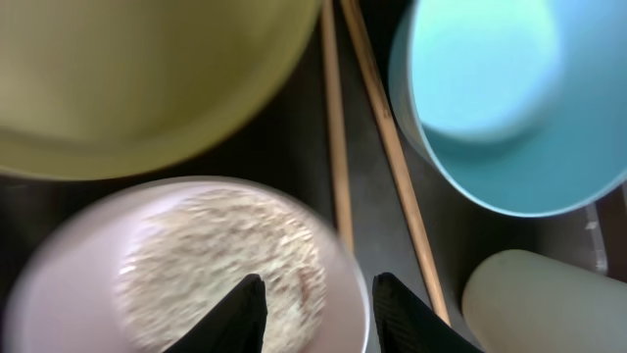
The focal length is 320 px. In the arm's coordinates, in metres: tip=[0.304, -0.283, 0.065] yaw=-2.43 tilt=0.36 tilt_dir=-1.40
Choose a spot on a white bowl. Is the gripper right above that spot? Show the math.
White bowl: pixel (59, 284)
Going straight down, the gripper lands at: (289, 228)
Offset right in the picture ≈ -0.102 m
Offset up in the picture ≈ -0.022 m
Picture right, in the arm's axes = (cos(yaw), sin(yaw)) = (cos(-2.43), sin(-2.43)) = (-0.757, -0.653)
Picture up, in the arm's axes = (-sin(yaw), cos(yaw)) = (0.653, -0.757)
Move = offset right * picture right + offset up * picture up = -0.102 * (-0.757, -0.653) + (-0.022) * (0.653, -0.757) = (0.063, 0.083) m
Goal = tip + move = (0.304, -0.283) + (0.063, 0.083) = (0.367, -0.200) m
Distance to move = sqrt(0.063^2 + 0.083^2) = 0.104 m
Lined up (within 0.02 m)? 0.104 >= 0.02, so no
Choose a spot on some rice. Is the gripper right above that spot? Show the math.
Rice: pixel (217, 265)
Going straight down, the gripper lands at: (289, 228)
Offset right in the picture ≈ -0.035 m
Offset up in the picture ≈ -0.017 m
Picture right, in the arm's axes = (cos(yaw), sin(yaw)) = (cos(-2.43), sin(-2.43)) = (-0.757, -0.653)
Picture up, in the arm's axes = (-sin(yaw), cos(yaw)) = (0.653, -0.757)
Move = offset right * picture right + offset up * picture up = -0.035 * (-0.757, -0.653) + (-0.017) * (0.653, -0.757) = (0.015, 0.036) m
Goal = tip + move = (0.304, -0.283) + (0.015, 0.036) = (0.319, -0.247) m
Distance to move = sqrt(0.015^2 + 0.036^2) = 0.039 m
Lined up (within 0.02 m)? 0.039 >= 0.02, so no
